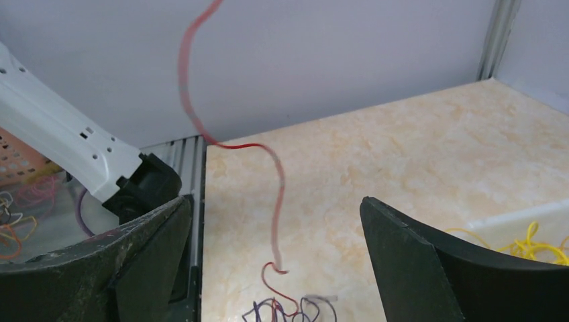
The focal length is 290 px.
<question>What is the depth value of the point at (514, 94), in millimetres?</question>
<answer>~627 mm.</answer>
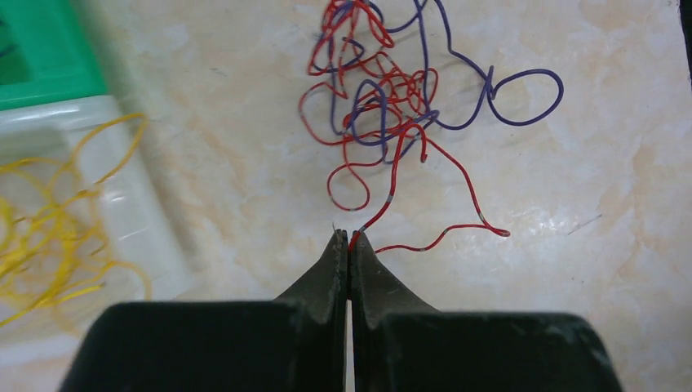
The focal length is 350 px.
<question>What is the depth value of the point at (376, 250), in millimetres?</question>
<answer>~219 mm.</answer>
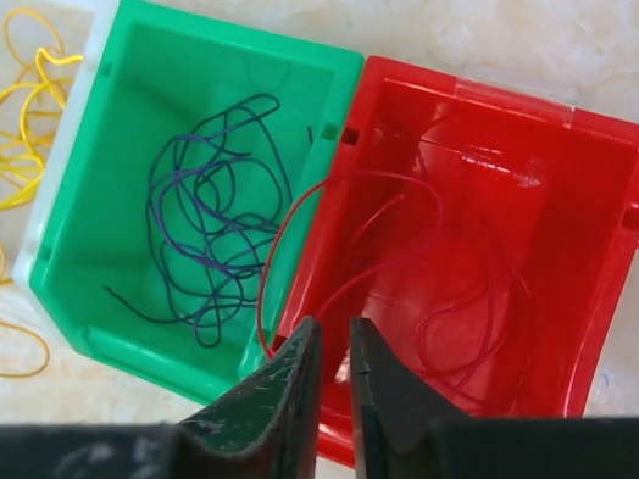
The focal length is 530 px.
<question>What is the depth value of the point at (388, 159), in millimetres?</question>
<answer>~250 mm.</answer>
